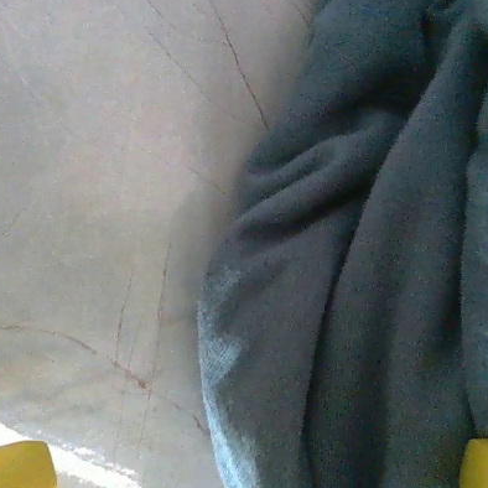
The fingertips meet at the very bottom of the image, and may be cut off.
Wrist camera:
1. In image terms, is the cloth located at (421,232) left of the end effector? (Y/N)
N
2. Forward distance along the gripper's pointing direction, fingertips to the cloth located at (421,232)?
2.5 centimetres
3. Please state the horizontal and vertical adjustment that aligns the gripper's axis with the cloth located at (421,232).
3.3 centimetres to the right, 3.8 centimetres up
